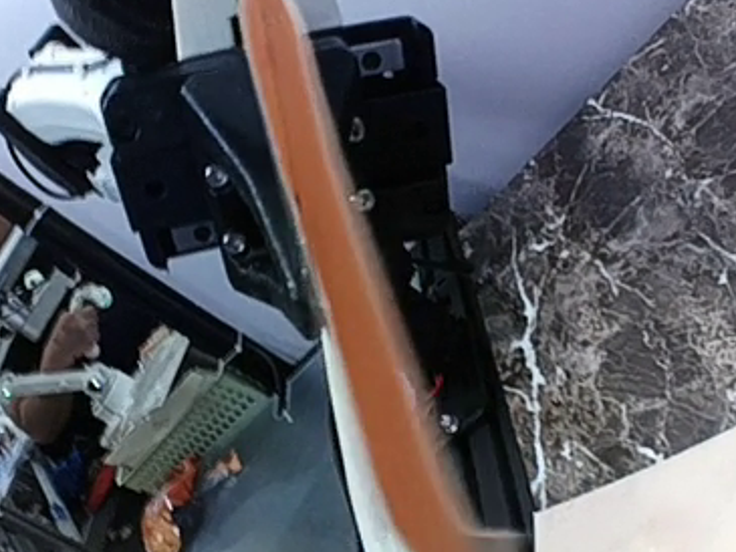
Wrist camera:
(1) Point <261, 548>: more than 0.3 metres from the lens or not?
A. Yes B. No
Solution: A.
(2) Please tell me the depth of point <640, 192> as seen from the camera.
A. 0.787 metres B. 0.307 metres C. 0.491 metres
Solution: C.
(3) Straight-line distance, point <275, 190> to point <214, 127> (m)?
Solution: 0.028 metres
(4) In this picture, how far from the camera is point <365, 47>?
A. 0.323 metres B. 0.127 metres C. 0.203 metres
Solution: C.
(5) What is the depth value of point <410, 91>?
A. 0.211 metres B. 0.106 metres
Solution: A.
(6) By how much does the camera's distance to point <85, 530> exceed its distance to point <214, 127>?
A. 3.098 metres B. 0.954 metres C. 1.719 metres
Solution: A.
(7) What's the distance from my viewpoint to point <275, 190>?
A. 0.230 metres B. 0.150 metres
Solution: B.
